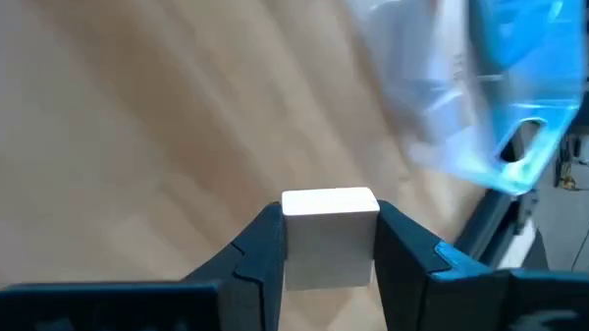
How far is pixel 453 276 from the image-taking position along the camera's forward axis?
0.199 feet

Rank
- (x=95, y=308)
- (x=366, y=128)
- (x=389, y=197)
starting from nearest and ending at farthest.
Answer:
(x=95, y=308) < (x=366, y=128) < (x=389, y=197)

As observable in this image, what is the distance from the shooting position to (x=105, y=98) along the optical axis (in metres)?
0.141

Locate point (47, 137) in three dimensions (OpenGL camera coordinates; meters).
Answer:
(-0.103, 0.012, -0.131)

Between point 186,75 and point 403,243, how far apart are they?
0.134 metres

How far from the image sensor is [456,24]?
241 mm

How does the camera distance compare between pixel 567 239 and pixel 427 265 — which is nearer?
pixel 427 265

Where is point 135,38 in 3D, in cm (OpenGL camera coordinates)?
(-7.3, 5.8, -14.5)

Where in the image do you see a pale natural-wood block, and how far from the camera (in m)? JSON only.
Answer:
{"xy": [329, 236], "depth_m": 0.098}

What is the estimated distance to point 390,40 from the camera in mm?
247

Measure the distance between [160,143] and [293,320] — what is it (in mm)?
153

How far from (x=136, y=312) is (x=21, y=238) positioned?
0.135m

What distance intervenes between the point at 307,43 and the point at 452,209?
0.242 meters

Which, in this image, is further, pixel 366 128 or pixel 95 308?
pixel 366 128

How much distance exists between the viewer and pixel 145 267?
0.530 feet

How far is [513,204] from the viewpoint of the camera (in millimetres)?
375

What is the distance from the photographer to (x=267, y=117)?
0.192m

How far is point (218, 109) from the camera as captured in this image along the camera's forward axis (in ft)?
0.568
